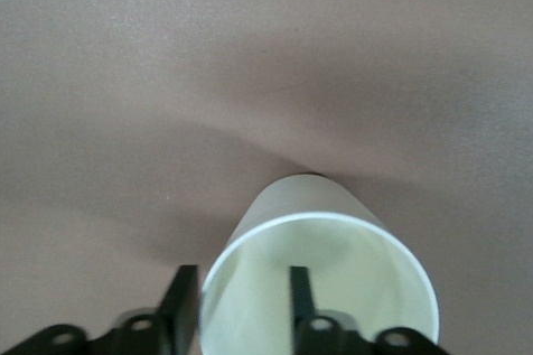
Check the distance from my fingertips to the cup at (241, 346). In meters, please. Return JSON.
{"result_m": 0.014}
